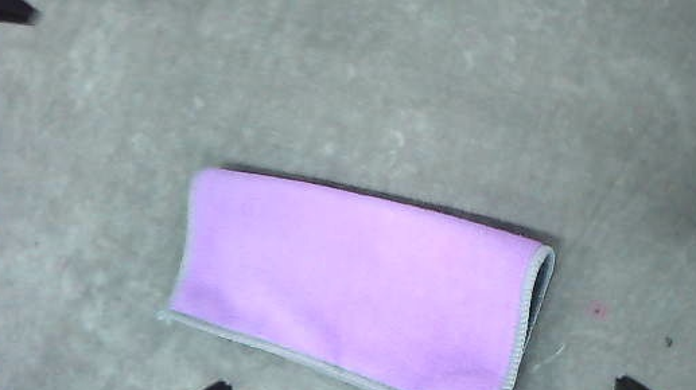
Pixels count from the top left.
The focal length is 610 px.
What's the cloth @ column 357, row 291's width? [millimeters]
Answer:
114 millimeters.
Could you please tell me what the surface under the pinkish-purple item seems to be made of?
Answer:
It seems to be made of concrete.
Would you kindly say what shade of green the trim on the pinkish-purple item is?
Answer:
The trim is grey, not green.
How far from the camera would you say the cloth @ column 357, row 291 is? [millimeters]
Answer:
373 millimeters.
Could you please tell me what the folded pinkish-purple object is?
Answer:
A folded cloth.
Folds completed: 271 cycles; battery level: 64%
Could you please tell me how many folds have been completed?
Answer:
271 cycles
